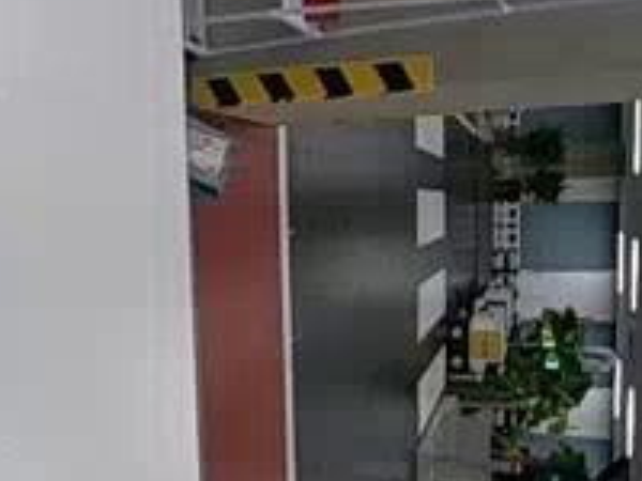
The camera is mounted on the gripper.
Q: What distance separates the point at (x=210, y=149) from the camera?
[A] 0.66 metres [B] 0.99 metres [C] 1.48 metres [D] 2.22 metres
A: D
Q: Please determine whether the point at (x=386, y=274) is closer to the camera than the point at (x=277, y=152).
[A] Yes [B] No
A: B
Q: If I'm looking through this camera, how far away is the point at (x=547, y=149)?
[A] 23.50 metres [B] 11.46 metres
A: B
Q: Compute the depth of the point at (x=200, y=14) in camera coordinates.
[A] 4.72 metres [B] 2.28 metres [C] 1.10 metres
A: B
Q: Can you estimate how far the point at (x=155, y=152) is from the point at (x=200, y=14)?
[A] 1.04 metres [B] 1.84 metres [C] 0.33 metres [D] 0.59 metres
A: B
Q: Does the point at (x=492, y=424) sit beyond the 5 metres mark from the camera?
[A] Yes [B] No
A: A
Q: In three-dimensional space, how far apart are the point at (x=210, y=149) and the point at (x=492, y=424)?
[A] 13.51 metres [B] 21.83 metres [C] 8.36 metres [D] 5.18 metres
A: C
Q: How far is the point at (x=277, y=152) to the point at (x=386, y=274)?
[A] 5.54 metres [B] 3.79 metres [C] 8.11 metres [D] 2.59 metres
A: D
